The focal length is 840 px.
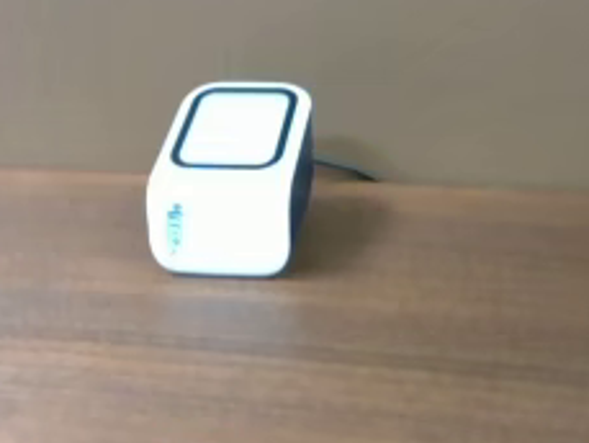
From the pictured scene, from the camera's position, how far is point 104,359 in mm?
461

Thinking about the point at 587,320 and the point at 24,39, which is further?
the point at 24,39

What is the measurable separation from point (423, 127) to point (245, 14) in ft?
0.503

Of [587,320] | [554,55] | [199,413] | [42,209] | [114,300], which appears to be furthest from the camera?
[42,209]

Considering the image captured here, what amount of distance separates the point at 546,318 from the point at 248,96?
9.72 inches

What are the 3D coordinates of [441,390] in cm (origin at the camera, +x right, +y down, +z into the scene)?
(7.3, 8.4, 40.9)

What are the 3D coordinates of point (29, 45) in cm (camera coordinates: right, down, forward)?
(-20.1, -13.6, 66.8)

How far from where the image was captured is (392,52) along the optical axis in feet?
1.958

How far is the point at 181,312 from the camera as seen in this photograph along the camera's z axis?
0.496m

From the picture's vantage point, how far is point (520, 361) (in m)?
0.425

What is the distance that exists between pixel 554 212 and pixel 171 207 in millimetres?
264

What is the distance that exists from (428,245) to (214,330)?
157mm

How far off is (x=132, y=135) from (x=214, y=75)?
8.9cm

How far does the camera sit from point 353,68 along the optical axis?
610 mm

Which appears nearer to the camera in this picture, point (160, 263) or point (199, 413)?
point (199, 413)

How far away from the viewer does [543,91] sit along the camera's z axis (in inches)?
22.85

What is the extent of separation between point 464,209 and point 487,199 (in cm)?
2.3

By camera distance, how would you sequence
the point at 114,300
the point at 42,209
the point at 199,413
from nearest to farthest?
the point at 199,413
the point at 114,300
the point at 42,209

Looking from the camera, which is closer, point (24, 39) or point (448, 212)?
point (448, 212)

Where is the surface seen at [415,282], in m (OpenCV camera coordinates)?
(0.075, 0.037, 0.507)

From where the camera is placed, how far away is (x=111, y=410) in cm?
41.9

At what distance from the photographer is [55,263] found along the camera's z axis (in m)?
0.562

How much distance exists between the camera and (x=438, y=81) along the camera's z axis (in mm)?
597
